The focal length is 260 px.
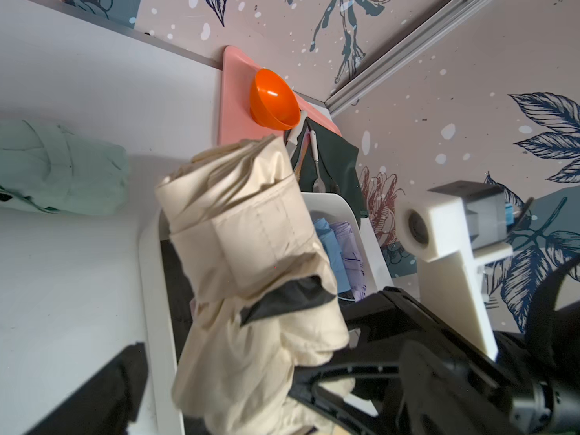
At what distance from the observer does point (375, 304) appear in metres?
0.187

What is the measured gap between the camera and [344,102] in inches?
31.54

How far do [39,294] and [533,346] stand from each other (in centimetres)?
36.4

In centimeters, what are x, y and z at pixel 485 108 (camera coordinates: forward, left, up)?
(60.3, -43.3, 22.9)

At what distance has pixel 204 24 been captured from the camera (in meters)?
0.444

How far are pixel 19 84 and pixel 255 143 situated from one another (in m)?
0.307

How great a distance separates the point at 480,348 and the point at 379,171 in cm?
66.5

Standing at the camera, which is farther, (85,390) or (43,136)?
(43,136)

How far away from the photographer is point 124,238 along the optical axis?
0.274 metres

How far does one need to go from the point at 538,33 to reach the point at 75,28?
0.802m

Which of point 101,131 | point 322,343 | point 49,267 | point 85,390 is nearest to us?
point 85,390

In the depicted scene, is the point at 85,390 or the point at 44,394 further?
the point at 44,394

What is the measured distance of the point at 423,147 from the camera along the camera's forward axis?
0.693 metres

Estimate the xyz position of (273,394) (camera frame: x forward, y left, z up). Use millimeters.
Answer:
(115, 7, -70)

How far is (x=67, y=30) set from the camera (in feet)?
0.967

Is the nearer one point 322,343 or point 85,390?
point 85,390

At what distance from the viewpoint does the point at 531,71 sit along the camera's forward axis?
1.804 ft

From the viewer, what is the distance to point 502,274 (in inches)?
24.48

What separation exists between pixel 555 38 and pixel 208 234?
761mm

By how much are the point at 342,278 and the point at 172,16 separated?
48.6cm

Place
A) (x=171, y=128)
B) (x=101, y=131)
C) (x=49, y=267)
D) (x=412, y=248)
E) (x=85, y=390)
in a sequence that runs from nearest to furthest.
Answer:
(x=85, y=390), (x=412, y=248), (x=49, y=267), (x=101, y=131), (x=171, y=128)

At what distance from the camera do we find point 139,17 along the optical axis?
38.5 centimetres

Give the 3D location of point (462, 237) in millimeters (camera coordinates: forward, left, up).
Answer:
(141, -88, -9)
